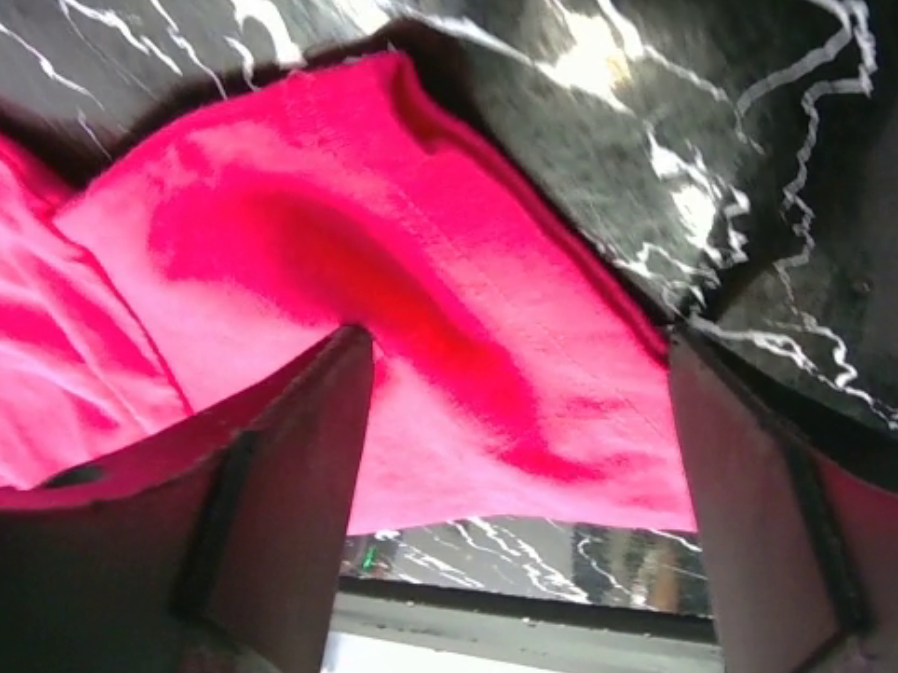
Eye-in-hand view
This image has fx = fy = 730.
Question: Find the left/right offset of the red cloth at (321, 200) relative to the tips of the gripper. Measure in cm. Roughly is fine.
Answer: left 4

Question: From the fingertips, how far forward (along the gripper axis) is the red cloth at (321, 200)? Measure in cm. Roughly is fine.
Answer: 1

